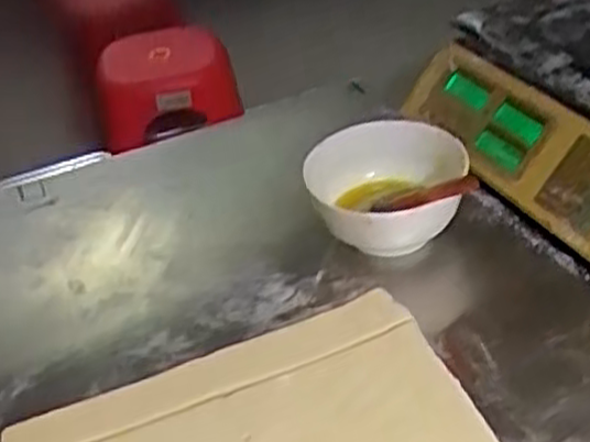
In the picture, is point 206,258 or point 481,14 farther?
point 481,14

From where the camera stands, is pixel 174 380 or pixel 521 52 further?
pixel 521 52

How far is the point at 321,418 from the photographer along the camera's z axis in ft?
2.080

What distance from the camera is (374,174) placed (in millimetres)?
850

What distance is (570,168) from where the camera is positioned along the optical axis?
783 mm

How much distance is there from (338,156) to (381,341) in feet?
0.679

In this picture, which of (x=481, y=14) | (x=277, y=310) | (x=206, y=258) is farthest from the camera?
(x=481, y=14)

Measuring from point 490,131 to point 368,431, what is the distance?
1.374ft

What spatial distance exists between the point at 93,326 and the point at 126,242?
0.092m

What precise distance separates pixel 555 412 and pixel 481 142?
37.1 cm

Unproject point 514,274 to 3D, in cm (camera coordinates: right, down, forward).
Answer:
(20.5, 5.0, 77.3)

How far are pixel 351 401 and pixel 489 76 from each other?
1.498ft

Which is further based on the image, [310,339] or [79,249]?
[79,249]

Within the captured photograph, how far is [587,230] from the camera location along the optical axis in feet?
2.451

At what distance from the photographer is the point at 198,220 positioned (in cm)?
90.6

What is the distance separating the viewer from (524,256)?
0.788 m

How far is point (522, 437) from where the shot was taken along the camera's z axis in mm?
605

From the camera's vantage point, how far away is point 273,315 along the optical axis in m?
0.750

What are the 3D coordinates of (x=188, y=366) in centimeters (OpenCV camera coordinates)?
(-8.6, 11.9, 68.2)

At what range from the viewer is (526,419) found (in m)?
0.618

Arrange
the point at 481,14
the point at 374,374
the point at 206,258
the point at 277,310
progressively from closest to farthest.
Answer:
1. the point at 374,374
2. the point at 277,310
3. the point at 206,258
4. the point at 481,14

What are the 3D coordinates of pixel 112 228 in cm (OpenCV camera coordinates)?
(-18.9, 0.7, 87.1)

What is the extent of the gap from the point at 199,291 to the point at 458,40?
41.8 cm
